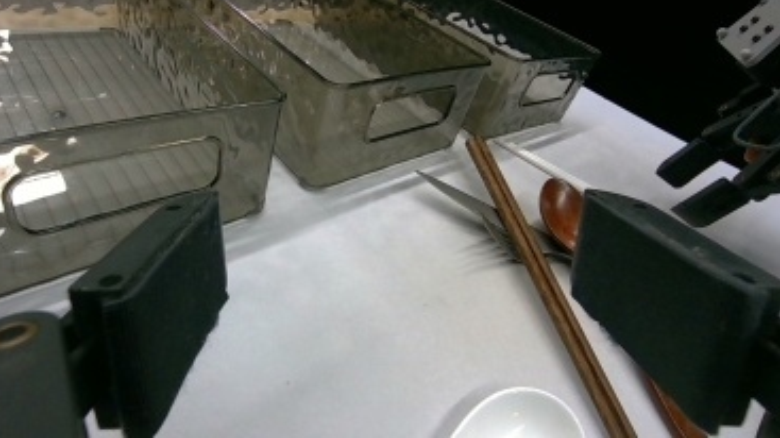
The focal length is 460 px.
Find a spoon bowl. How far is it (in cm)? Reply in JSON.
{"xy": [519, 413], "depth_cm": 19.3}
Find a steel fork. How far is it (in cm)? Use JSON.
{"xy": [498, 234], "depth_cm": 29.3}
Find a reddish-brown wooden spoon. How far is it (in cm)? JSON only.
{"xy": [562, 209], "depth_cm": 30.0}
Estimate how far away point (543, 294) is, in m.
0.260
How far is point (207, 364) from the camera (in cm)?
18.9
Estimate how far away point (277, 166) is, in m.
0.304
